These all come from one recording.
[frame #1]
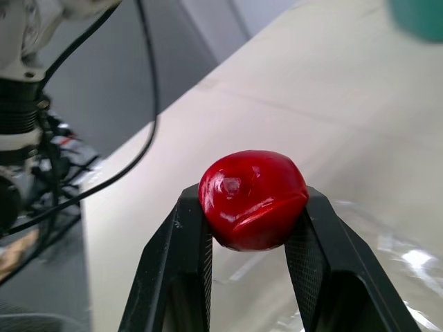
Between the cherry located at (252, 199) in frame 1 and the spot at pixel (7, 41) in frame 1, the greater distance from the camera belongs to the spot at pixel (7, 41) in frame 1.
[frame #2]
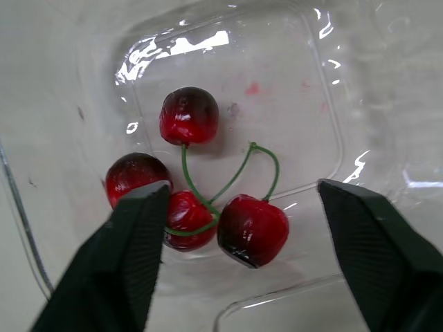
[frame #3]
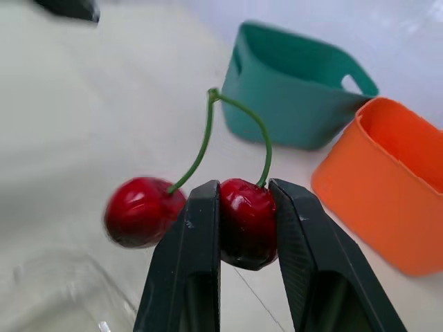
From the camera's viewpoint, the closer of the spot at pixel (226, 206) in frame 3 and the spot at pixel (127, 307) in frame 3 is the spot at pixel (226, 206) in frame 3.
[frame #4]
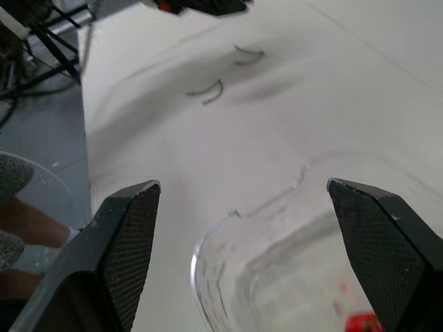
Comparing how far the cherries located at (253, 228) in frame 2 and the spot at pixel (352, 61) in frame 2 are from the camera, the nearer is the cherries located at (253, 228) in frame 2.
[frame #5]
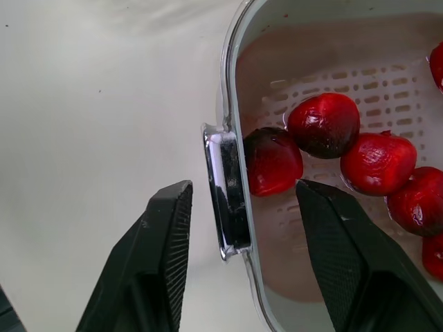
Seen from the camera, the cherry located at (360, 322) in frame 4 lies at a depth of 18.4 cm.
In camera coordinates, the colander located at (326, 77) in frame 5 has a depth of 14.7 cm.
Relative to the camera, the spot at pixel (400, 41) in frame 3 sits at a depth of 56.1 cm.
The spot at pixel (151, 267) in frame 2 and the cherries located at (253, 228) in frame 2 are 4.9 cm apart.
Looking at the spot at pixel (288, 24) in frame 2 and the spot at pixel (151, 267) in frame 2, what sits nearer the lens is the spot at pixel (151, 267) in frame 2.
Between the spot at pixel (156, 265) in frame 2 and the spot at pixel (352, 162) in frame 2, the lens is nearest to the spot at pixel (156, 265) in frame 2.
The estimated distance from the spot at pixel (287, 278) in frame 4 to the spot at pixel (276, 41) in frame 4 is 32.7 cm.
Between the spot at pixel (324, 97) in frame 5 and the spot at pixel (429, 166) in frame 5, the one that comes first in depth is the spot at pixel (324, 97) in frame 5.
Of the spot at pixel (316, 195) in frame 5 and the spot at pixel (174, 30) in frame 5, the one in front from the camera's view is the spot at pixel (316, 195) in frame 5.
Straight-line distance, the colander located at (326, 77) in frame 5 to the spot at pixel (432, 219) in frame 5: 8.7 cm.
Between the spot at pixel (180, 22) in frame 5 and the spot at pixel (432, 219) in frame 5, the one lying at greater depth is the spot at pixel (180, 22) in frame 5.
